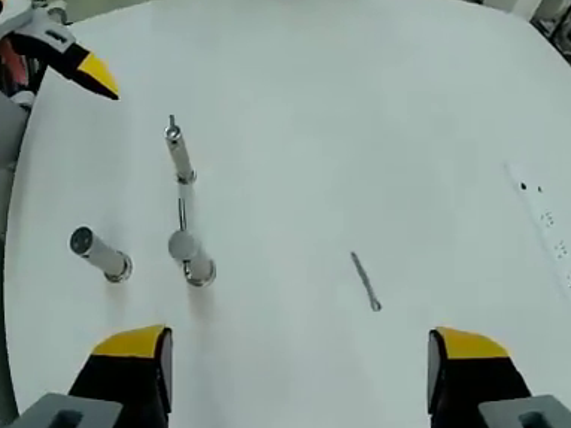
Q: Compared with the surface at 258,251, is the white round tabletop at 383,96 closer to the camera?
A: No
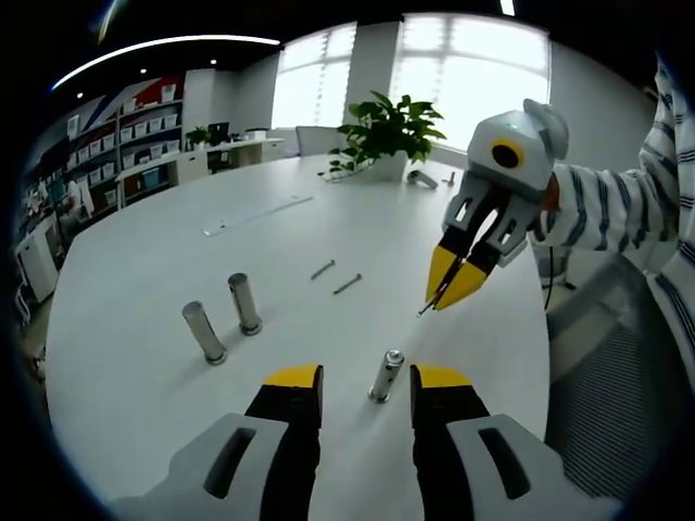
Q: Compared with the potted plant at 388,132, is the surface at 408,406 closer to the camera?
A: Yes
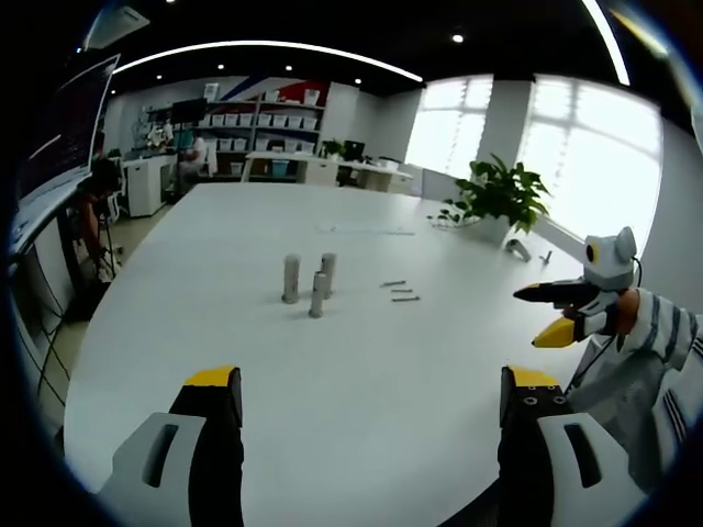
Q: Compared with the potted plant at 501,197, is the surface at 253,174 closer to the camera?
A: No
